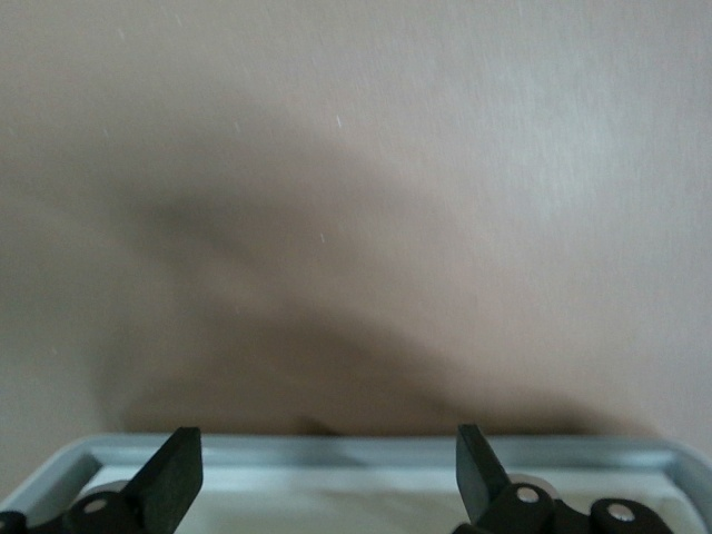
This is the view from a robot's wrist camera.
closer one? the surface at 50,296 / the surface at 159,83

The surface at 159,83

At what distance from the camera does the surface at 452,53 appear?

0.153m

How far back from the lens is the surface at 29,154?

0.171m

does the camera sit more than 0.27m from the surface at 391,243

No

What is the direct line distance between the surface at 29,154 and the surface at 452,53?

0.169m

